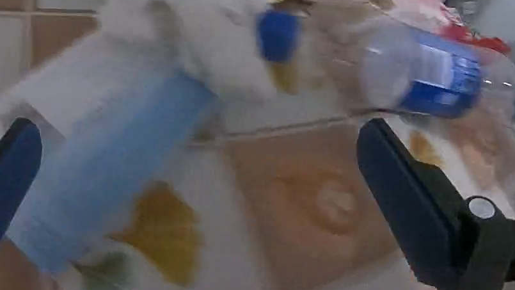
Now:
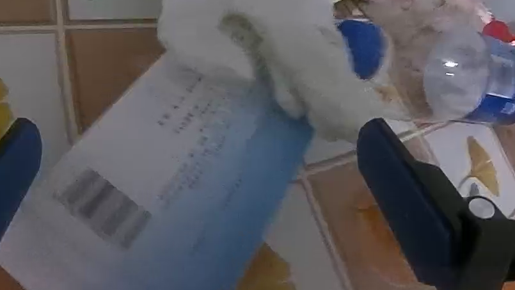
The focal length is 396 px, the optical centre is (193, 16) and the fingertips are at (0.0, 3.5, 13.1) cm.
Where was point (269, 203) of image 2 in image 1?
[167, 151]
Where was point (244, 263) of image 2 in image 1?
[144, 199]
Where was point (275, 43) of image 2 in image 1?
[185, 20]
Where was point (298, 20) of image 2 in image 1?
[210, 6]
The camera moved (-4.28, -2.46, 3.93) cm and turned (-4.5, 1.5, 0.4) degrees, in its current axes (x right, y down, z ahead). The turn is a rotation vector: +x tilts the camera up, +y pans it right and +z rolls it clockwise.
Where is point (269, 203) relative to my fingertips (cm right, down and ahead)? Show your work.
Same point in image 1: (167, 151)
Lens distortion: too large to triangulate
Depth by eye ≈ 12.9 cm
Right of the camera ≈ 2.7 cm
Down from the camera ≈ 6.7 cm
Offset = (right, down, depth) − fingertips = (2.7, 6.7, 12.9) − (0.0, 3.5, 13.1) = (2.7, 3.2, -0.2) cm
Between the fingers? no
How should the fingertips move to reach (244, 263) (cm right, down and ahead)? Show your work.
Same point in image 1: (144, 199)
Lens distortion: too large to triangulate
Depth by eye ≈ 11.2 cm
Right of the camera ≈ 1.7 cm
Down from the camera ≈ 8.2 cm
Offset = (right, down, depth) − fingertips = (1.7, 8.2, 11.2) − (0.0, 3.5, 13.1) = (1.7, 4.7, -1.9) cm
Between the fingers? no
